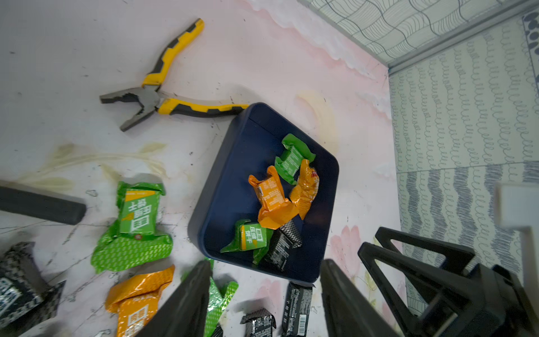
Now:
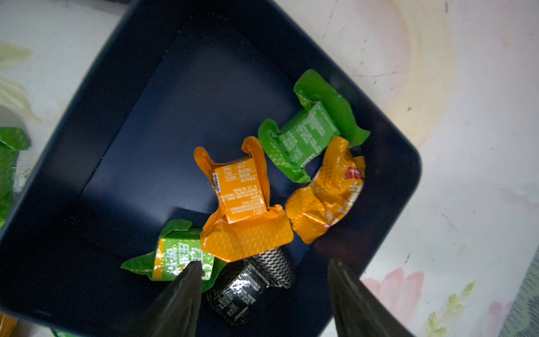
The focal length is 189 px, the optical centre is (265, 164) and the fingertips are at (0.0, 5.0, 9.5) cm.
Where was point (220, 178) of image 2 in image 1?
[262, 188]
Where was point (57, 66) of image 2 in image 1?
[177, 149]
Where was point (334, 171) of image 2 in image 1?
[305, 175]
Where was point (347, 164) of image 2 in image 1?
[311, 170]
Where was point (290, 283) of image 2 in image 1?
[301, 242]
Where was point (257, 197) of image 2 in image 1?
[279, 194]
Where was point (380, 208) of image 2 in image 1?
[328, 187]
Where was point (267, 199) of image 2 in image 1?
[283, 195]
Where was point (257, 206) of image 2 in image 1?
[280, 199]
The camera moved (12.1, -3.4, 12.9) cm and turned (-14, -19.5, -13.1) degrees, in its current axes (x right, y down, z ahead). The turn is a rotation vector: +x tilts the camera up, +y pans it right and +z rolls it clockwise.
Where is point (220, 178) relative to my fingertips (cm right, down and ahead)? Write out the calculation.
Same point in image 1: (262, 188)
Lens distortion: small
Corrected for the turn = (262, 188) rotated by (14, 19.5, 13.1) degrees = (328, 148)
Parallax in x = 328 - 220 = 108 px
Pixels from centre = 328 - 265 = 63 px
Depth = (focal length * move right - pixels from centre * move ahead) / parallax = (189 * 12.1 - 63 * 12.9) / 108 = (2286.9 - 812.7) / 108 = 1474.2 / 108 = 13.7 cm
Right of the camera = (x - centre x) * depth / focal length = (220 - 265) * 13.7 / 189 = -3.3 cm
Down from the camera = (y - centre y) * depth / focal length = (178 - 164) * 13.7 / 189 = 1.0 cm
Offset = (right, down, depth) - fingertips = (-3.3, 1.0, 13.7) - (0.0, 5.0, 9.5) = (-3.3, -4.0, 4.2) cm
Is that point where the fingertips would close? no
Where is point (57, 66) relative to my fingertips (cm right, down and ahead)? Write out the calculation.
Same point in image 1: (177, 149)
Lens distortion: small
Corrected for the turn = (177, 149) rotated by (14, 19.5, 13.1) degrees = (254, 92)
Parallax in x = 254 - 57 = 197 px
Pixels from centre = 254 - 265 = -11 px
Depth = (focal length * move right - pixels from centre * move ahead) / parallax = (189 * 12.1 - (-11) * 12.9) / 197 = (2286.9 - (-141.9)) / 197 = 2428.8 / 197 = 12.3 cm
Right of the camera ~ -13.6 cm
Down from the camera ~ -6.0 cm
Offset = (right, down, depth) - fingertips = (-13.6, -6.0, 12.3) - (0.0, 5.0, 9.5) = (-13.6, -11.0, 2.8) cm
Is that point where the fingertips would close? no
